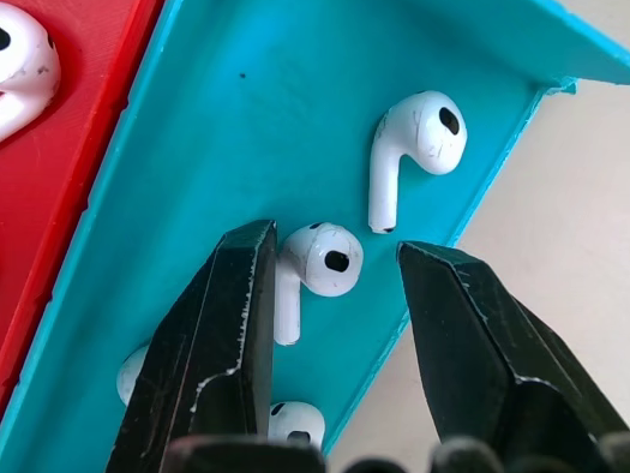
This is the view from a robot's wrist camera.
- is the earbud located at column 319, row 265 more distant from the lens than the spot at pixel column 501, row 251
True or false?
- False
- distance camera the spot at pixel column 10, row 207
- It's 8.9 cm away.
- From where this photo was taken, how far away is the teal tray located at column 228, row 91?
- Around 9.1 cm.
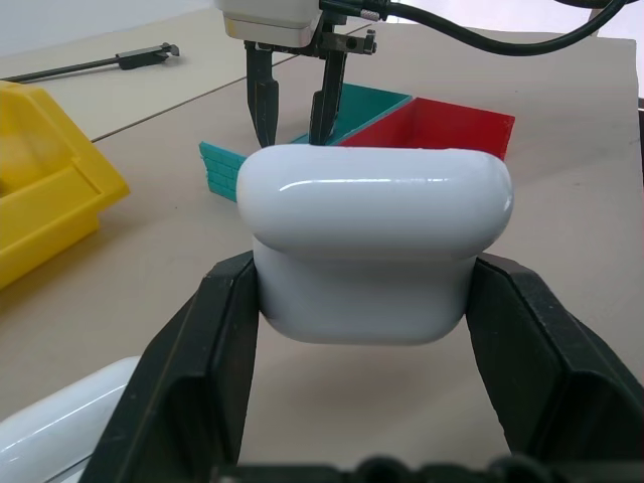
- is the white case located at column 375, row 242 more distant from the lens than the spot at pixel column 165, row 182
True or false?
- False
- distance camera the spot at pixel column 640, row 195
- It's 23.0 cm away.
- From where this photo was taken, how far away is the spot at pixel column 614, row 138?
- Around 29.1 cm.
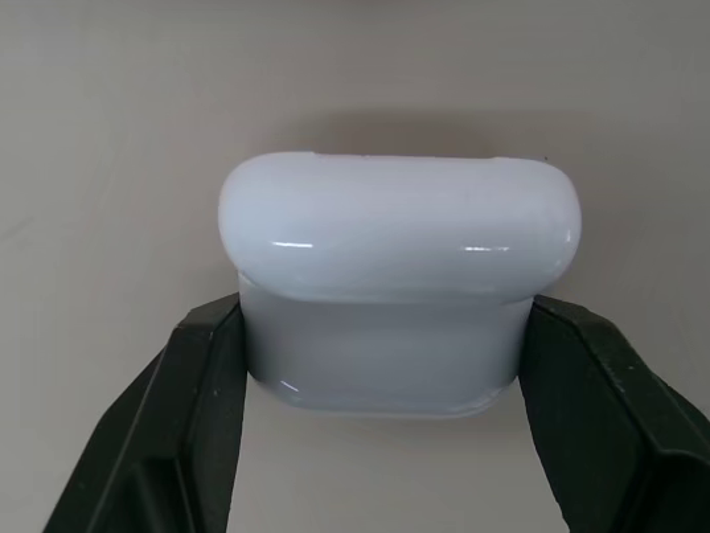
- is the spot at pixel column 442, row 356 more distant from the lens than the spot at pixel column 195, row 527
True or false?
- True
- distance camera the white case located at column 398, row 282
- It's 7.2 cm away.
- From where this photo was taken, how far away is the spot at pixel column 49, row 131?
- Around 9.0 cm.
